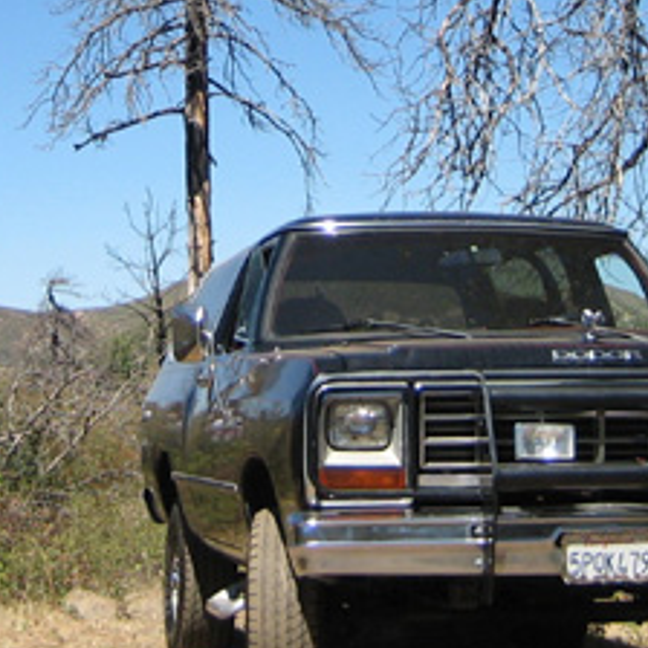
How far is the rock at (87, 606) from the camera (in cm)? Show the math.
Opposite edges: (63, 598), (119, 614)
True size ≈ 34.3 cm
Size in pixels = √((119 − 63)² + (614 − 598)²) = 58 px
Focal length ≈ 1730 px
Distance from the camera = focal length × true size / size in pixels = 1730 × 34.3 / 58 = 1023.1 cm
